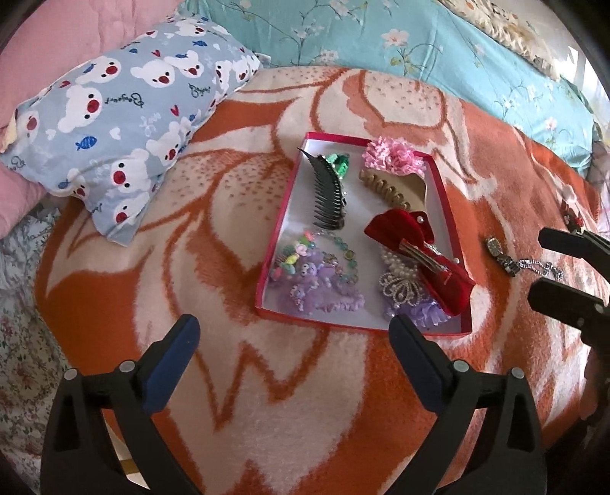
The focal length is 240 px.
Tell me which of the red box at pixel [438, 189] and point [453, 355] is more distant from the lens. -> The red box at pixel [438, 189] is deeper.
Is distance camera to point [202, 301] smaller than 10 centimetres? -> No
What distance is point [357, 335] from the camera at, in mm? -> Roughly 203 millimetres.
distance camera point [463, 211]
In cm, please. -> Roughly 29.7 centimetres from the viewpoint.
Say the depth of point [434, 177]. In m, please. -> The camera is 0.300 metres from point [434, 177].
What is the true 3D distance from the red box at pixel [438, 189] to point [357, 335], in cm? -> About 24.1 centimetres, straight-line.
